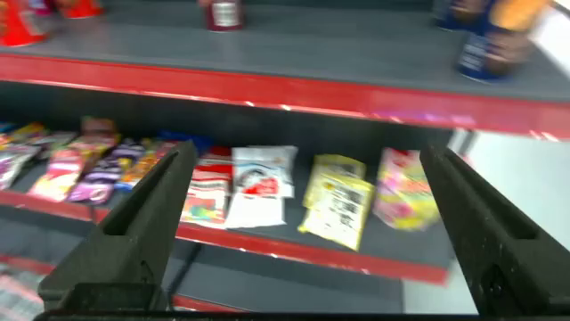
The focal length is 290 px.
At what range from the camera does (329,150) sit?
2.765 feet

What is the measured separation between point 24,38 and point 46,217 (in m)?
1.008

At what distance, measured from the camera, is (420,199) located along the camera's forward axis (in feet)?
2.067

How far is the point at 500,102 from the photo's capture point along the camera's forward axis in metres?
0.334

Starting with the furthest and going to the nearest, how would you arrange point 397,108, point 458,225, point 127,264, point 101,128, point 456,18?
point 101,128 > point 456,18 > point 397,108 > point 458,225 > point 127,264

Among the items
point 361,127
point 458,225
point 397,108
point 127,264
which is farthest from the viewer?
point 361,127

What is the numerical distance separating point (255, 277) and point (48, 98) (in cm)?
89.3

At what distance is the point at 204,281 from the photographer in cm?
100.2

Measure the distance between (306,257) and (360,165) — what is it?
0.281m

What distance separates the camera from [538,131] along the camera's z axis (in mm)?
342

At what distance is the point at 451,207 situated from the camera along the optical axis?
104 millimetres

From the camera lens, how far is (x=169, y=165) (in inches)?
4.24

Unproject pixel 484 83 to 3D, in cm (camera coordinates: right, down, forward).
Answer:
(23.6, -9.3, 34.6)

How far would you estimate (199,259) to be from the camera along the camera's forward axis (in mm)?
1048

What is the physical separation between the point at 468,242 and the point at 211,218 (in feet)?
2.169

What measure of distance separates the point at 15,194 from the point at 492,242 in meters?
1.065

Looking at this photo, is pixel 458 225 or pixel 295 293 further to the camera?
pixel 295 293

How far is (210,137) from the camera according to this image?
0.900 m

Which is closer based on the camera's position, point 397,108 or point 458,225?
point 458,225

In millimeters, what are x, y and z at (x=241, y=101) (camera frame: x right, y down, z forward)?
(-57, -78, 380)

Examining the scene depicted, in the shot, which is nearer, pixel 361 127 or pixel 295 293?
pixel 361 127

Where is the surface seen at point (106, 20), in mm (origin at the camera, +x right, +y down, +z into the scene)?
(-340, -266, 549)

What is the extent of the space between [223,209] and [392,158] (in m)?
0.405
